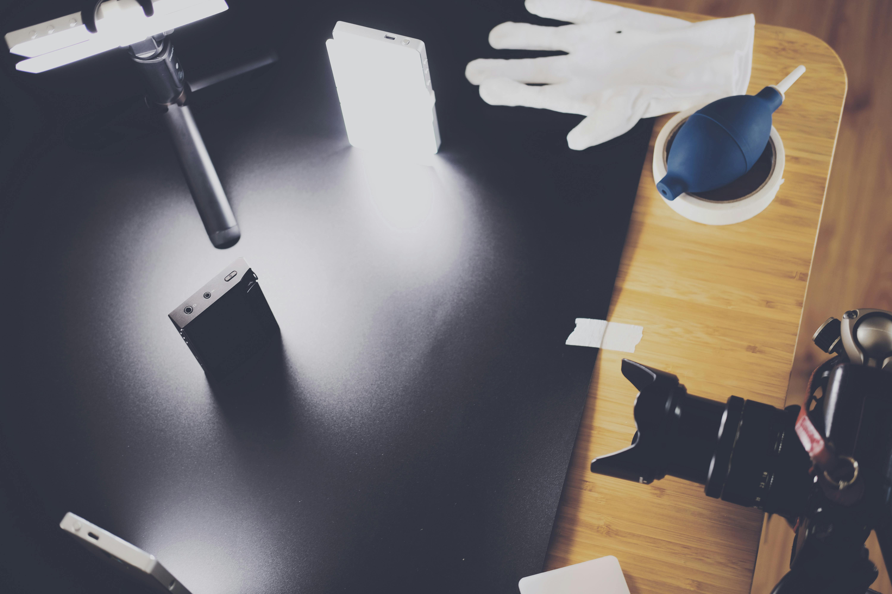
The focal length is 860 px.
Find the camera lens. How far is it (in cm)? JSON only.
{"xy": [713, 444], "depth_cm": 58.8}
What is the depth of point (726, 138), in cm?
67.1
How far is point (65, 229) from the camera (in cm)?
76.8
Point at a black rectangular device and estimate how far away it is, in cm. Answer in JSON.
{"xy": [226, 320], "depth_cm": 65.6}
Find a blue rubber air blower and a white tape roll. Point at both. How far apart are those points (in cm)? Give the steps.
Blue rubber air blower: at (722, 141), depth ≈ 67.1 cm
White tape roll: at (713, 207), depth ≈ 71.9 cm
Difference across the image ≈ 4.7 cm
Depth difference = 71.9 - 67.1 = 4.8 cm
Distance = √(difference across the image² + depth difference²) = √(4.7² + 4.8²) = 6.7 cm
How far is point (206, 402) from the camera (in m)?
0.691
